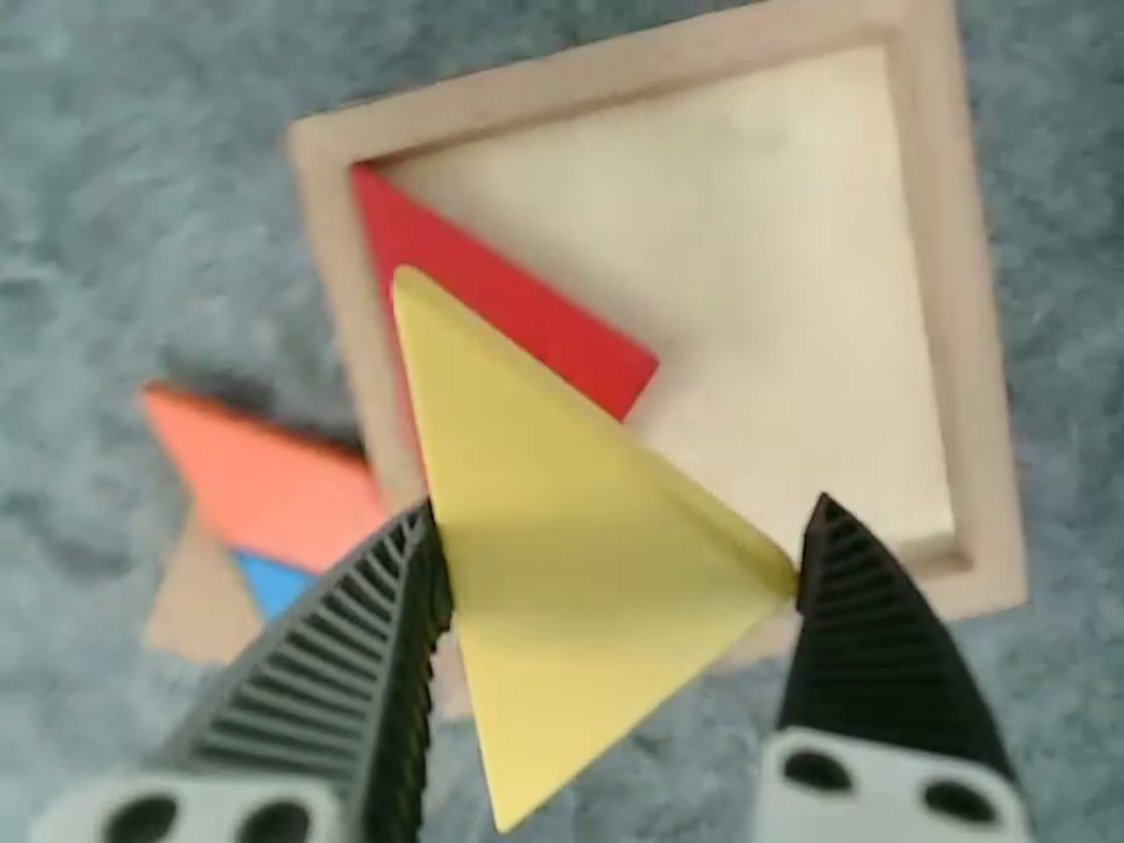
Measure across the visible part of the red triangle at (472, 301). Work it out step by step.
True span ~ 6.2 cm
Edge pixels: (366, 232), (632, 406)
Span in the image = sqrt((632 - 366)**2 + (406 - 232)**2) = 318 px
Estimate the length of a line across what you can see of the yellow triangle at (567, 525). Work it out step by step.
True span ~ 4.0 cm
Edge pixels: (445, 550), (712, 497)
Span in the image = sqrt((712 - 445)**2 + (550 - 497)**2) = 272 px
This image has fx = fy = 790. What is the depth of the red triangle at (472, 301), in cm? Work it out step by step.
Depth = focal length * true span / span in the image = 790 * 6.2 / 318 = 15.4 cm
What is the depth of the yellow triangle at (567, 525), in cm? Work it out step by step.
Depth = focal length * true span / span in the image = 790 * 4.0 / 272 = 11.6 cm
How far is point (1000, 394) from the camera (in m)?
0.154
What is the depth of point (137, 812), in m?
0.071
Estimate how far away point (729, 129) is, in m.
0.156
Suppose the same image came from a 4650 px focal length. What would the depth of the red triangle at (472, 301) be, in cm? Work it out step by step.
Depth = focal length * true span / span in the image = 4650 * 6.2 / 318 = 90.7 cm
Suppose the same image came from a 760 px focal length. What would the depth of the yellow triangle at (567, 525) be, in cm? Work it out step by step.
Depth = focal length * true span / span in the image = 760 * 4.0 / 272 = 11.2 cm
